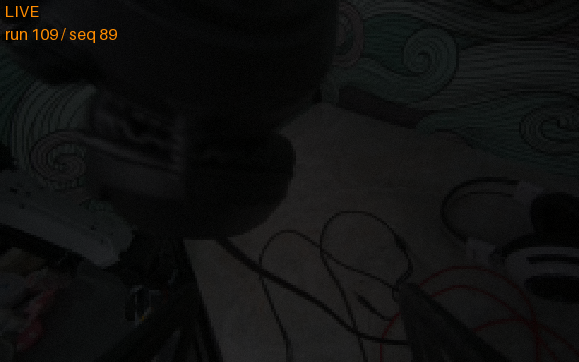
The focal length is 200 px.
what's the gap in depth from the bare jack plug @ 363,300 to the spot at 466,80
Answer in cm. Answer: Roughly 11.4 cm.
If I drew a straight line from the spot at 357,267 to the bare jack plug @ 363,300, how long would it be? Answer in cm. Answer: Roughly 5.6 cm.
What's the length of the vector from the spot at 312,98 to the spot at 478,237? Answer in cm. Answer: Roughly 76.1 cm.
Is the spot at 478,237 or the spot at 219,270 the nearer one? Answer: The spot at 478,237.
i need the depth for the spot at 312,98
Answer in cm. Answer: Roughly 93.8 cm.
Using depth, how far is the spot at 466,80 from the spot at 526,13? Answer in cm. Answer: Roughly 13.6 cm.
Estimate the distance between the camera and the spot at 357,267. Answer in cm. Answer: Roughly 40.8 cm.
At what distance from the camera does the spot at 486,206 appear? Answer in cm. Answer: Roughly 41.6 cm.
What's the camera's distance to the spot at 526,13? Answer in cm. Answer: Roughly 35.7 cm.
